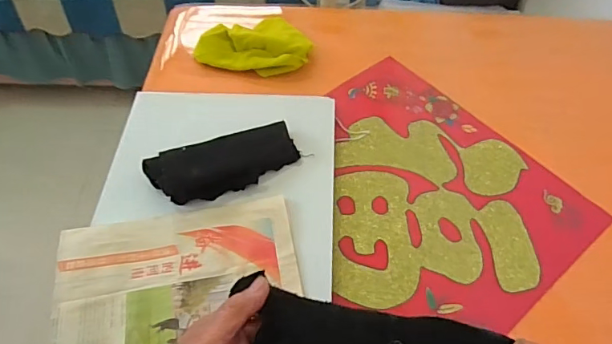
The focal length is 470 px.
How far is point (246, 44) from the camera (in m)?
0.752
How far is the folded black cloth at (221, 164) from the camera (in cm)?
61.3
